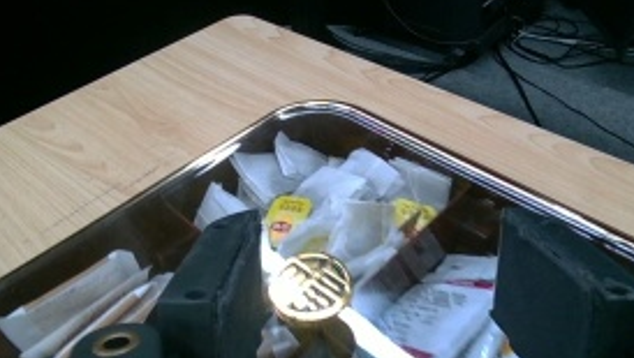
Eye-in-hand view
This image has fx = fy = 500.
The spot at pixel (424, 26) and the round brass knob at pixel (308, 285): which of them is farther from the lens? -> the spot at pixel (424, 26)
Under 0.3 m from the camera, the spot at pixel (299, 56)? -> no
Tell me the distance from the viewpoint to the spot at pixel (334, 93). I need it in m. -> 0.448 m
